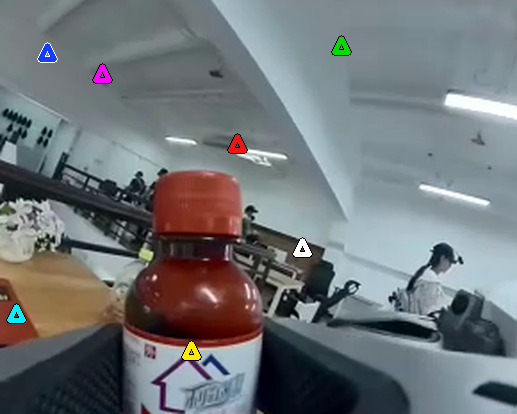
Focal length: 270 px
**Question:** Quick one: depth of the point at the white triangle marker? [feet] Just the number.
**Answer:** 19.8

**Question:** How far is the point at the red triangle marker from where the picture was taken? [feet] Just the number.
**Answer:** 19.8

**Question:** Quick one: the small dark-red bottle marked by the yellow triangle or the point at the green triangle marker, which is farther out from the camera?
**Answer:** point at the green triangle marker

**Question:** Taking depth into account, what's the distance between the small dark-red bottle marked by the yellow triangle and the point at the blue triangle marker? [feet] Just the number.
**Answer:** 22.2

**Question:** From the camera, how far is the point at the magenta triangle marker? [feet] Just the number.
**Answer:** 16.2

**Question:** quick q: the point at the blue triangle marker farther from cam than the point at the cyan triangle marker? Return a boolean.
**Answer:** true

